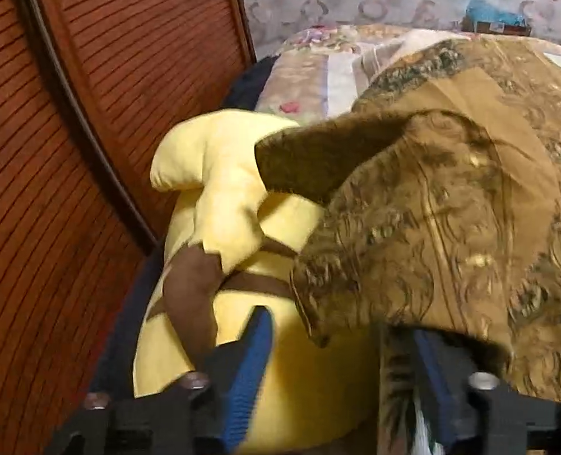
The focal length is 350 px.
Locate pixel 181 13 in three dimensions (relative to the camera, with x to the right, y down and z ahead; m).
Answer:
(-0.261, -0.514, 0.710)

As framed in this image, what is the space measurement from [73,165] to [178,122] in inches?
12.28

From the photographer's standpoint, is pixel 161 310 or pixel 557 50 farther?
pixel 557 50

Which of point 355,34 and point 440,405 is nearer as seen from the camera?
point 440,405

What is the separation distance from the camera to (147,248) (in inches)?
26.88

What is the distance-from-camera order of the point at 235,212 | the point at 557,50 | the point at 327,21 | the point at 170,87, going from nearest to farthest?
the point at 235,212
the point at 170,87
the point at 557,50
the point at 327,21

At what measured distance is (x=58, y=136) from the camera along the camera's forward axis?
45.8cm

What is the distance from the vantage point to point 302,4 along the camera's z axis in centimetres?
172.0

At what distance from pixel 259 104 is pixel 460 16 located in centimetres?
157.4

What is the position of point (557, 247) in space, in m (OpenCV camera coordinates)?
(0.110, 0.008, 0.107)

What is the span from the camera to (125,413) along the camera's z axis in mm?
65

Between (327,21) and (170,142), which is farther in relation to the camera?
(327,21)

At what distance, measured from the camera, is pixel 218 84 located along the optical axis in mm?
918

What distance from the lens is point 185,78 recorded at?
2.498ft

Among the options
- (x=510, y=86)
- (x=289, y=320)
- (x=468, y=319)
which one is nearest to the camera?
(x=468, y=319)

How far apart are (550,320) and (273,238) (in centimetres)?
23.9

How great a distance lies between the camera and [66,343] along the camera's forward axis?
46.3 centimetres

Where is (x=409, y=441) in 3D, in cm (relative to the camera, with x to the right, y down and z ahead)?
(4.2, 7.5, 9.8)

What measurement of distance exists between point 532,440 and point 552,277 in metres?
0.081

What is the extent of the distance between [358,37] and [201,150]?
3.283ft

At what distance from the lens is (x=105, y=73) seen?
1.708 ft

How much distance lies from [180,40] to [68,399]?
77.3 centimetres

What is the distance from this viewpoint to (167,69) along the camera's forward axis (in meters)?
0.697
